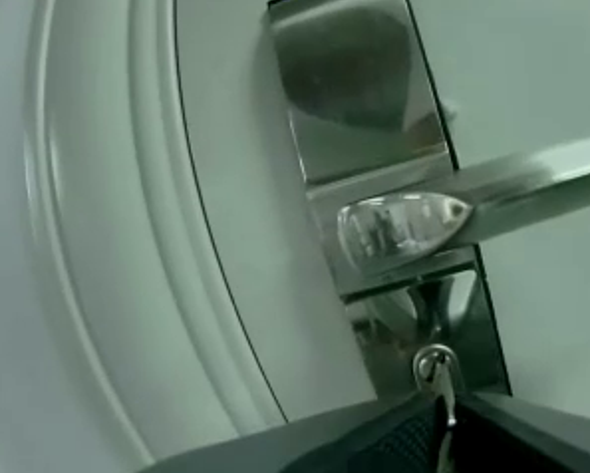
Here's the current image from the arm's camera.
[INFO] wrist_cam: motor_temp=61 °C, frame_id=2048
Which has more distance from the camera: the spot at pixel (414, 40) or the spot at pixel (201, 183)?
Answer:
the spot at pixel (201, 183)
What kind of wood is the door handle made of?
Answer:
The handle isn't wood; it looks like shiny metal.
need distance the spot at pixel (382, 362) to the steel lock plate seen at (356, 82)
Report lengths in inches.
Answer:
roughly 5.2 inches
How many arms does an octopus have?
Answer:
Eight arms
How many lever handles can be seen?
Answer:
There is one lever handle.
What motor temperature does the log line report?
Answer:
The log line reports a motor temperature of 61 °C.
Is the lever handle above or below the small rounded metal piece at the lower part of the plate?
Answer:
Above
